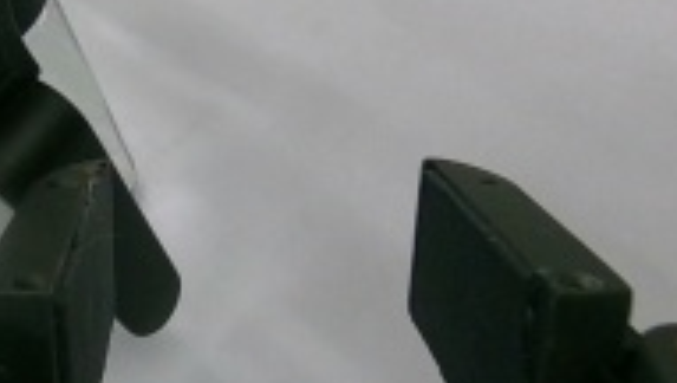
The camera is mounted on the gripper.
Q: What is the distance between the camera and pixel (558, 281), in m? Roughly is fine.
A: Roughly 0.08 meters from the viewpoint.
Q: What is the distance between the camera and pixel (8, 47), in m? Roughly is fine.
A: Roughly 0.11 meters from the viewpoint.
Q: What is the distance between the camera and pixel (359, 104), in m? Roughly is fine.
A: Roughly 0.20 meters from the viewpoint.
